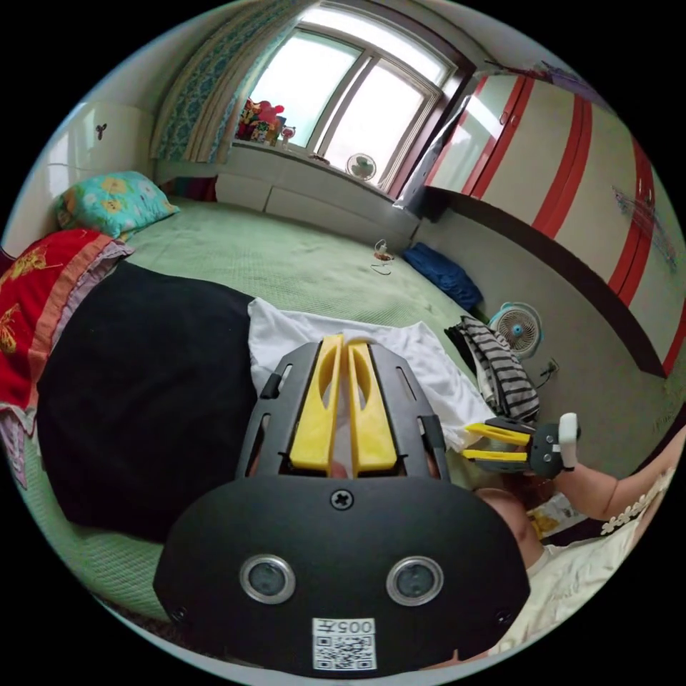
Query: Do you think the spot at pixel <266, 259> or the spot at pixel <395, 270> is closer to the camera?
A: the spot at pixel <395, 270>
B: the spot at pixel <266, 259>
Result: B
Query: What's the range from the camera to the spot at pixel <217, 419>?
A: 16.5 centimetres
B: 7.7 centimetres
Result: A
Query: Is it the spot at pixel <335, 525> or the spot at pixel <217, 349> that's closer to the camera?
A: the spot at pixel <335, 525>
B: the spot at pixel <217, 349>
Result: A
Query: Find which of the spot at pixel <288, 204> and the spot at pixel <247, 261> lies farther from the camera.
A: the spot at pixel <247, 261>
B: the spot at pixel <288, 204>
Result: B
